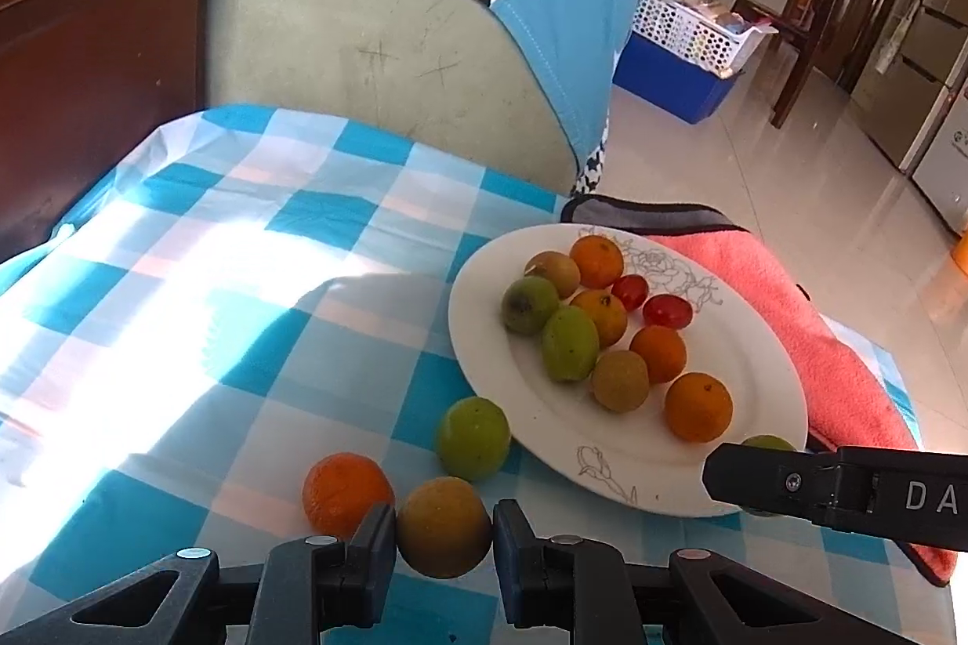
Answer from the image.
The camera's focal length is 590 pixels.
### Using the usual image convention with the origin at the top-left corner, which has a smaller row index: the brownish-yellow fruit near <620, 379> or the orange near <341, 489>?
the brownish-yellow fruit

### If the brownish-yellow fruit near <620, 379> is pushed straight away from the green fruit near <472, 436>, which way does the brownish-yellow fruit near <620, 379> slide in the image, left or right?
right

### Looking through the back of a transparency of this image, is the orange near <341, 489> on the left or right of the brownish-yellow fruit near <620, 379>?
right

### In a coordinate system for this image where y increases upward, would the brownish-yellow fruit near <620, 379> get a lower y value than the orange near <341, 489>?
no

